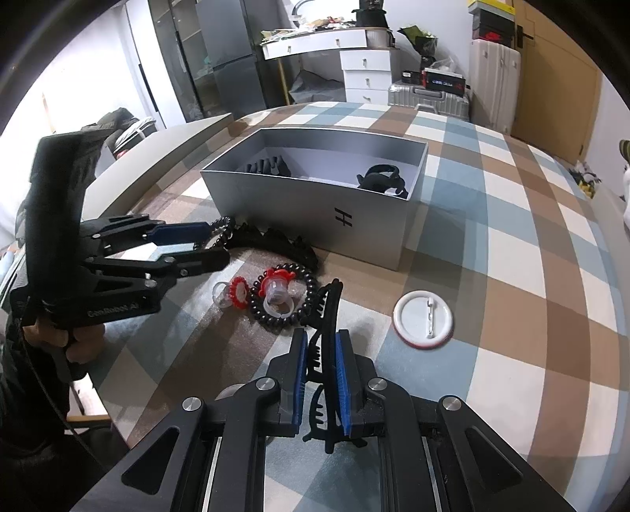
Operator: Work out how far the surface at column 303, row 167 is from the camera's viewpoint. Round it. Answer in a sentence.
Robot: Looking through the camera, the surface at column 303, row 167 is about 0.25 meters away.
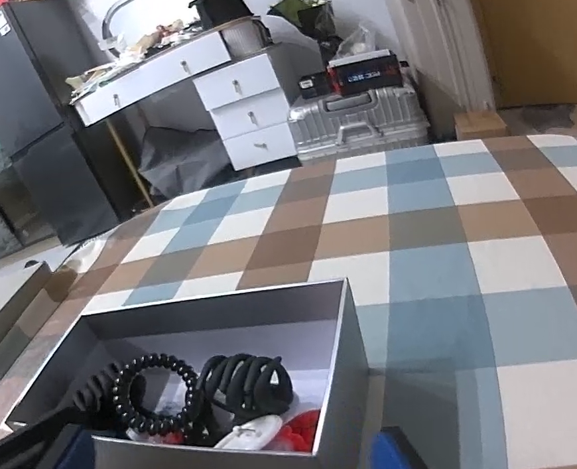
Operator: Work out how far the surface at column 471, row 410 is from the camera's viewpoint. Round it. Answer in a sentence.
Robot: Looking through the camera, the surface at column 471, row 410 is about 0.18 meters away.
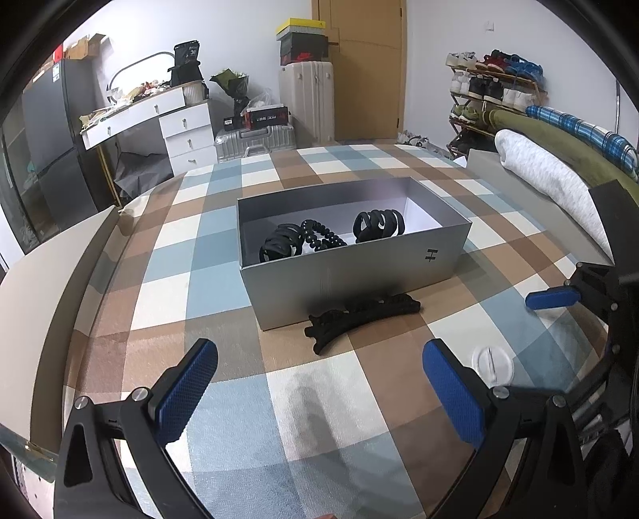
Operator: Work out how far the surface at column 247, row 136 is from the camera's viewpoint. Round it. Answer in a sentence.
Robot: Looking through the camera, the surface at column 247, row 136 is about 1.21 meters away.
